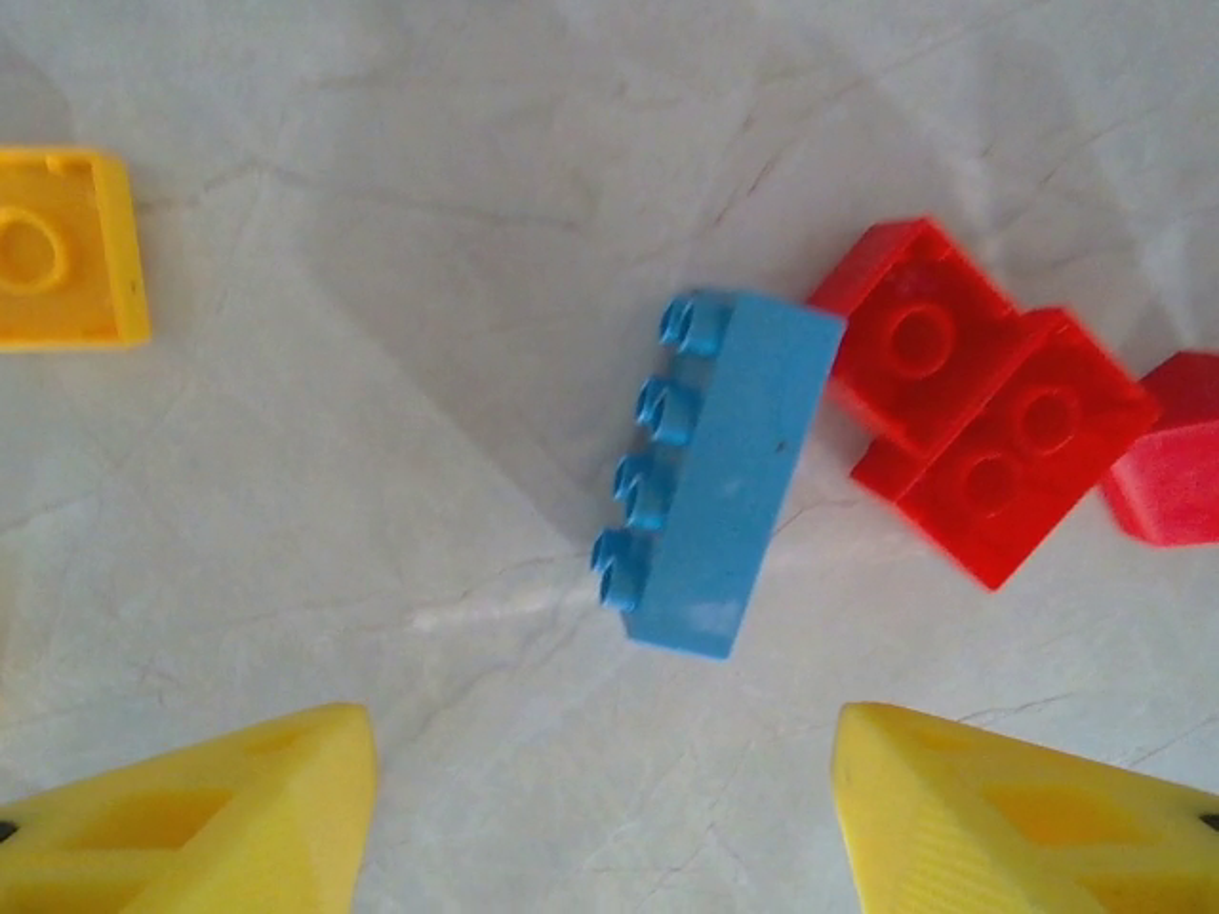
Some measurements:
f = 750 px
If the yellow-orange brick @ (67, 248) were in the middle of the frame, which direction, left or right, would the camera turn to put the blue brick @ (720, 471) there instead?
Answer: right
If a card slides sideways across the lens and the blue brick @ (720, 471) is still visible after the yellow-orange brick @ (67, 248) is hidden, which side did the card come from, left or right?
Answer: left
